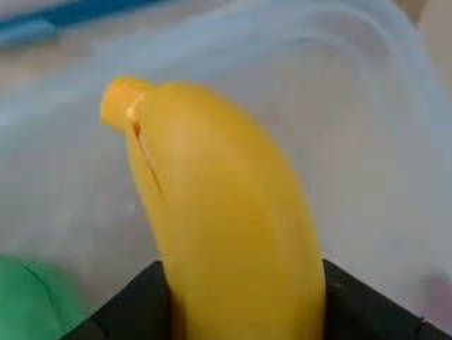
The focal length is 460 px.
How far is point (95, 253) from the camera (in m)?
0.17
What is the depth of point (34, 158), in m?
0.17
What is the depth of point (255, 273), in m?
0.08
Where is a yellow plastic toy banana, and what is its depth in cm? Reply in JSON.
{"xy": [213, 172], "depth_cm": 7.8}
